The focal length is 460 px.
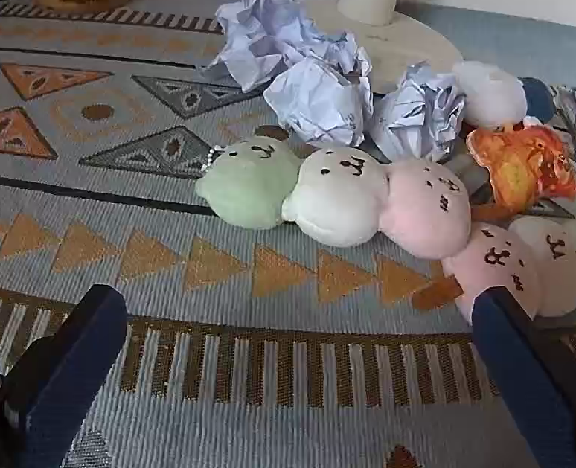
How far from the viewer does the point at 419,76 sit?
236mm

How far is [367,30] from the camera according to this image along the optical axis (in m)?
0.336

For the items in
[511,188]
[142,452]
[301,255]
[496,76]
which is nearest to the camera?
[142,452]

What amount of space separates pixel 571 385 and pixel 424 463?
8.4 cm

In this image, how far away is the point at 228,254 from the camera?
0.613 ft

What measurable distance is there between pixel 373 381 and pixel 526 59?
395 mm

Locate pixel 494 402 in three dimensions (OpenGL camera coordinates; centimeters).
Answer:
(7.9, -6.8, -15.8)

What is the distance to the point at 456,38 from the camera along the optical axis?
39.6cm

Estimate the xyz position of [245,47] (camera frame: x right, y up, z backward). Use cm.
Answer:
(-2.4, 10.4, -24.0)

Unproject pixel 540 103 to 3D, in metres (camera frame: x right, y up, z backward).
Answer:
(0.176, 0.085, -0.274)

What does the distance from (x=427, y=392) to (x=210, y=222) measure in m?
0.113

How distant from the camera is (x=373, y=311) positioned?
180mm

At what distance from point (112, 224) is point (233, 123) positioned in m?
0.096

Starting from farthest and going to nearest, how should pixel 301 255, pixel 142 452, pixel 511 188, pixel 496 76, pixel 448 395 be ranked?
pixel 496 76, pixel 511 188, pixel 301 255, pixel 448 395, pixel 142 452

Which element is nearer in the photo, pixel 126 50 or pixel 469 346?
pixel 469 346

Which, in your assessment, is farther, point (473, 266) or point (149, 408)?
point (473, 266)

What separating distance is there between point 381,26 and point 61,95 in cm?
25.9

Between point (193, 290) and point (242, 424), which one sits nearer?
point (242, 424)

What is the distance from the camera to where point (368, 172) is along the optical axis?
0.177m

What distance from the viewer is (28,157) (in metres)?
0.199

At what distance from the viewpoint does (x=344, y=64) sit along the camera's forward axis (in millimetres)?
259

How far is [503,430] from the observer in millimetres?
150

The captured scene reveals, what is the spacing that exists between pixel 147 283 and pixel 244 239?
0.046 metres
